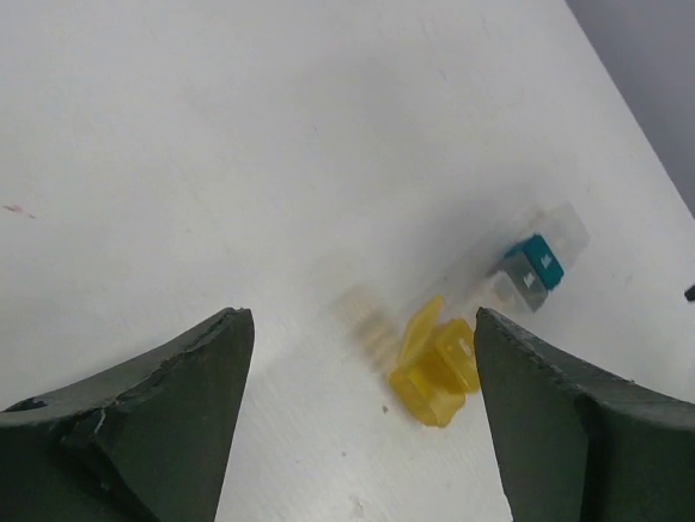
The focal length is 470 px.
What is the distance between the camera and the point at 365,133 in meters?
0.33

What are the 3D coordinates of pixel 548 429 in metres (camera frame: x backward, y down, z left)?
(-0.088, 0.032, -0.038)

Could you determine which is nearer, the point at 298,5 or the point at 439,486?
the point at 439,486

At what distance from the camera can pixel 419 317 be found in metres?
0.23

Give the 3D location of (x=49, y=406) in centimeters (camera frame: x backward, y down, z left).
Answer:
(-7.2, 2.2, 4.6)

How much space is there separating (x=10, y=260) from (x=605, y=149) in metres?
0.52

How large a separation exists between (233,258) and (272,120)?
0.10 meters

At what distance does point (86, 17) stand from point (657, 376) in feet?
1.66

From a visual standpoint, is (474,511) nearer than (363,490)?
No

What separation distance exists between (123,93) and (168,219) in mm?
74

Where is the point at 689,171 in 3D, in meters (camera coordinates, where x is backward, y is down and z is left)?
(-0.563, -0.110, -0.423)

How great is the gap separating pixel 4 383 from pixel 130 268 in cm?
6.8

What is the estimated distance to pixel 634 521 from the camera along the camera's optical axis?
0.06 m

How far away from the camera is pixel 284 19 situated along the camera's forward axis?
1.063 feet

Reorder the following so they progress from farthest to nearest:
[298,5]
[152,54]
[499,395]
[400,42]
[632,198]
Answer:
1. [632,198]
2. [400,42]
3. [298,5]
4. [152,54]
5. [499,395]

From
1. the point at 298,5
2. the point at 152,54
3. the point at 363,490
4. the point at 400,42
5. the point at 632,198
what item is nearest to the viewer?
the point at 363,490

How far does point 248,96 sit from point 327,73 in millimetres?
67

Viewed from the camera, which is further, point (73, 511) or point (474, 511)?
point (474, 511)

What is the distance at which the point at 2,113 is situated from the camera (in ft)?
0.72

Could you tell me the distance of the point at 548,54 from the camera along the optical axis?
49.4 cm

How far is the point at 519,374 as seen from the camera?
10.4 cm

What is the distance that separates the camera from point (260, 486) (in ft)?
0.73

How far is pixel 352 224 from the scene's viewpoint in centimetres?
29.8
